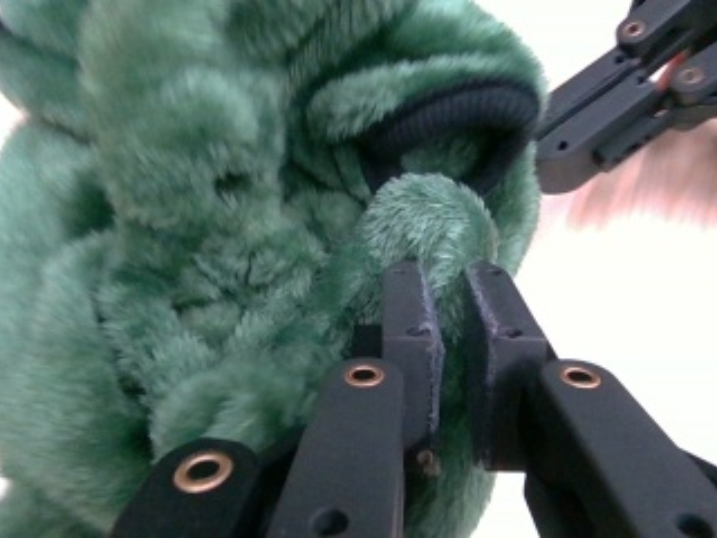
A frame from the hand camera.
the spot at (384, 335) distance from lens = 0.07 metres
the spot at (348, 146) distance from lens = 0.10 metres
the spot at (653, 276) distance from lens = 0.18 metres
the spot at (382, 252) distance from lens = 0.10 metres
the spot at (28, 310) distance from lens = 0.09 metres
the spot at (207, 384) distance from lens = 0.09 metres
